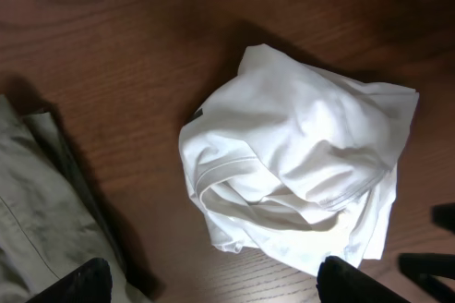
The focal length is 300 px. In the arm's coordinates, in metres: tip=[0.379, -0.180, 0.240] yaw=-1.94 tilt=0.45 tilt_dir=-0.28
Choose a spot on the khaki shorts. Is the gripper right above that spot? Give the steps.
Khaki shorts: at (11, 232)
Spot straight below the gripper: (222, 200)
Gap right in the image ≈ -0.195 m
Gap up in the image ≈ -0.030 m
Image right, in the arm's axes = (cos(yaw), sin(yaw)) = (cos(-1.94), sin(-1.94)) = (-0.361, -0.933)
Image up, in the arm's axes = (-sin(yaw), cos(yaw)) = (0.933, -0.361)
Move = gap right · image right + gap up · image up = -0.195 · (-0.361, -0.933) + (-0.030) · (0.933, -0.361) = (0.042, 0.193) m
Goal = tip + move = (0.379, -0.180) + (0.042, 0.193) = (0.421, 0.013) m
Length of the move = √(0.042² + 0.193²) = 0.198 m
Lined up (within 0.02 m)? 0.198 ≥ 0.02, so no
